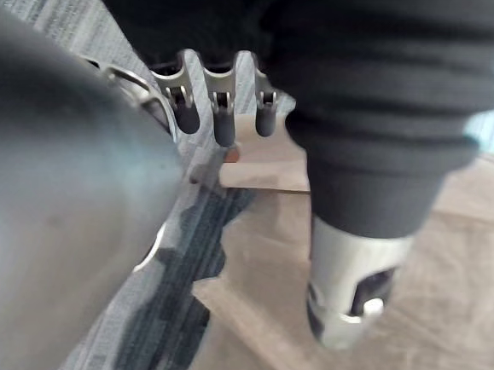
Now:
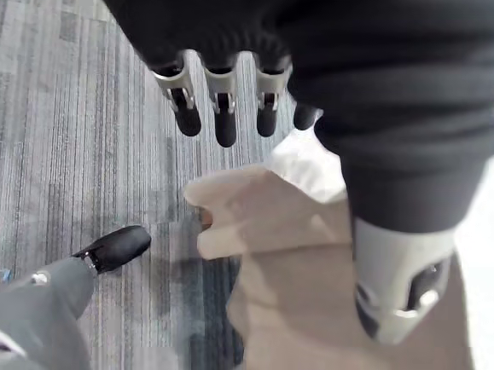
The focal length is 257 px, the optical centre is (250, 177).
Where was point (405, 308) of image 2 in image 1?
on the gripper
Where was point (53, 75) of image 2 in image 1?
out of view
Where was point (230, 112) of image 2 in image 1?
on the gripper
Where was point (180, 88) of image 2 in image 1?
on the gripper
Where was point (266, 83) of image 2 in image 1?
on the gripper
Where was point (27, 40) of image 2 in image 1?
out of view
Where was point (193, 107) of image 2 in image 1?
on the gripper
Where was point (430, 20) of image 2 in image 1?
on the gripper
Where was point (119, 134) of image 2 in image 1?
hidden
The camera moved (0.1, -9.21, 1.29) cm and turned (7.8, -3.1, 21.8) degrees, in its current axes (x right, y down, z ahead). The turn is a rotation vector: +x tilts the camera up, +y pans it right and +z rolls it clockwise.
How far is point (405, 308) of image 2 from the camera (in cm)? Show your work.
Match in image 1: it moves with the camera, so can't triangulate
Depth ≈ 7.4 cm
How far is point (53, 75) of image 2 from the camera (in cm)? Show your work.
Match in image 1: out of view, so can't triangulate
Depth ≈ 57.1 cm
